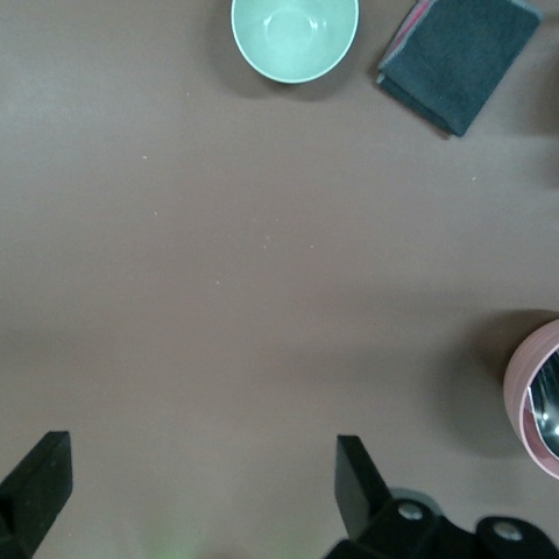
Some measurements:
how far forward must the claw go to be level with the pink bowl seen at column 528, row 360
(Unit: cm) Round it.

The gripper's remaining advance to be level with the pink bowl seen at column 528, row 360 is 30 cm.

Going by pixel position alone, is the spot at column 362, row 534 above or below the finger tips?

The spot at column 362, row 534 appears below the finger tips in the frame.

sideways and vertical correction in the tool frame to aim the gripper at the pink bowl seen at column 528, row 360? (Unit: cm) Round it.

The alignment correction needed for the pink bowl seen at column 528, row 360 in the end effector's frame is 32 cm right and 6 cm down.

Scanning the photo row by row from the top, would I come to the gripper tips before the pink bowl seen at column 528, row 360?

No.

